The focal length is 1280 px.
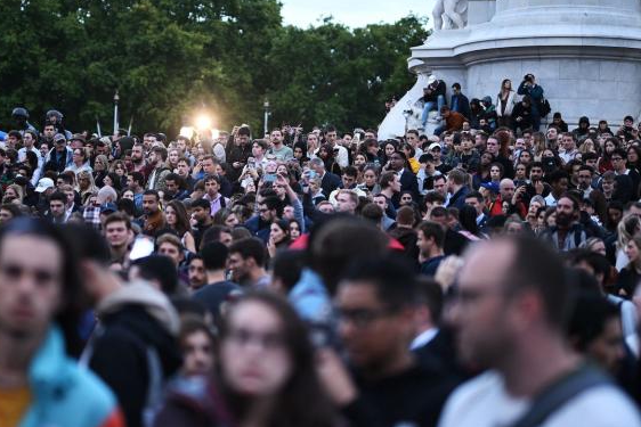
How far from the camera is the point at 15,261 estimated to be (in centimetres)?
385

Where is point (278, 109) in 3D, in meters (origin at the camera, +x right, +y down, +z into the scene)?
(-2.31, -5.76, 70.83)

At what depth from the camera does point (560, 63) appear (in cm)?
2779

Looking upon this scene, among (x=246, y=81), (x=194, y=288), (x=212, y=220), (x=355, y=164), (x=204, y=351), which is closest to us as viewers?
(x=204, y=351)

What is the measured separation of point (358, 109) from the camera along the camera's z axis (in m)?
77.2

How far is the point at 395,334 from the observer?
4227 millimetres

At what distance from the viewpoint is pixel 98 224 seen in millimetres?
13374

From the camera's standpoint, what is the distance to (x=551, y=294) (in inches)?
148

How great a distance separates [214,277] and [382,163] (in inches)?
471

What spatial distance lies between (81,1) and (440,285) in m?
55.4

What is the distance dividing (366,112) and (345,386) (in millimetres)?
73807

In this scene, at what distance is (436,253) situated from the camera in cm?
1005

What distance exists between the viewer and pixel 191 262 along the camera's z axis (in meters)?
10.0

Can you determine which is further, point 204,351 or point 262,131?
point 262,131

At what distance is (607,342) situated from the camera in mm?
5212

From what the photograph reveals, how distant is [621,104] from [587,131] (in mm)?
4339

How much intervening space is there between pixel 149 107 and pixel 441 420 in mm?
54062

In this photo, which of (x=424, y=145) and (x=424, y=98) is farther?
(x=424, y=98)

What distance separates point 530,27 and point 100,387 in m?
24.9

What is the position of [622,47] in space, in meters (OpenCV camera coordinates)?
(6.46, -3.57, 27.69)

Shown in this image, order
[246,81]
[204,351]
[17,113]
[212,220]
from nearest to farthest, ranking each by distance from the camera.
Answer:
[204,351] → [212,220] → [17,113] → [246,81]

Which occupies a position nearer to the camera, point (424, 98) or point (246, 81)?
point (424, 98)

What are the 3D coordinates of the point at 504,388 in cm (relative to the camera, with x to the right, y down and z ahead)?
(54, 51, 378)
